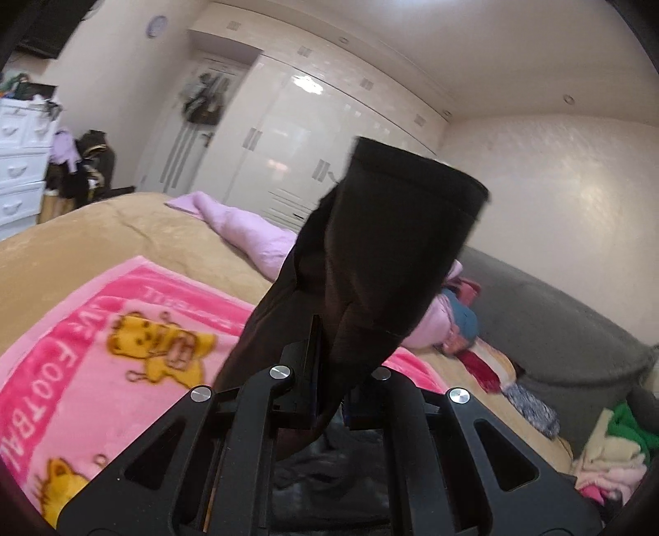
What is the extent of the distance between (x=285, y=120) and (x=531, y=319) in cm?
265.5

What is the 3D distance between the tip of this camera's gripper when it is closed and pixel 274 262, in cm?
90.9

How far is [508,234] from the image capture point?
1.609 metres

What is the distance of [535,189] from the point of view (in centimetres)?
143.7

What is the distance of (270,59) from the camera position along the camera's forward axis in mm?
1954

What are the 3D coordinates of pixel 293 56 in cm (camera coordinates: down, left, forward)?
(-216.6, 38.1, 199.1)

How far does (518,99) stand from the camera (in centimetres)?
149.3

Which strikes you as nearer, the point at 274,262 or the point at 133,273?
the point at 133,273

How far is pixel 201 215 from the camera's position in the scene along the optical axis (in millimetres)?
1341

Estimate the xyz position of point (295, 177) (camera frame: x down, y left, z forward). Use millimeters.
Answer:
(-875, 353, 2502)

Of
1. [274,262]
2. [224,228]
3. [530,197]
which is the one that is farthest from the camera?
[530,197]

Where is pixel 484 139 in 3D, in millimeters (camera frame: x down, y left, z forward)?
(-1298, -1628, 2067)

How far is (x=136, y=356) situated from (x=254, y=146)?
239.7 centimetres

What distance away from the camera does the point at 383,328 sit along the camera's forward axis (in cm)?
7.2

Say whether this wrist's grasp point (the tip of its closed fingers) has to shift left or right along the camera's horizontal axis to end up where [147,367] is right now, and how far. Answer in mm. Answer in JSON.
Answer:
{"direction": "left", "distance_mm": 316}

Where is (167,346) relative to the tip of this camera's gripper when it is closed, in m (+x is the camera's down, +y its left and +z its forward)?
(0.126, 0.312, 0.268)

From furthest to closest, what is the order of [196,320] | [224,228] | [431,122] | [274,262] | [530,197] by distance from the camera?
[431,122] → [530,197] → [224,228] → [274,262] → [196,320]

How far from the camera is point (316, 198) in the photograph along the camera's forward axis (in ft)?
8.641

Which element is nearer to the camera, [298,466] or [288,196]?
[298,466]

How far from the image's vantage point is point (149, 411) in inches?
10.24

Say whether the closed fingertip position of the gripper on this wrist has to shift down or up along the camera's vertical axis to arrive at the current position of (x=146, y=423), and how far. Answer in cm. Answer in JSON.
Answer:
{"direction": "down", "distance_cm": 19.6}

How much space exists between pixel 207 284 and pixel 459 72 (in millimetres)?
2677

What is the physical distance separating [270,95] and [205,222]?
166.7 cm

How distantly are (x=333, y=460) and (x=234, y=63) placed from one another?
3552 mm

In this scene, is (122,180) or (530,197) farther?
(122,180)

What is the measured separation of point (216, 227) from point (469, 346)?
4.842 feet

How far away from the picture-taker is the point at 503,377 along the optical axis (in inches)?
36.75
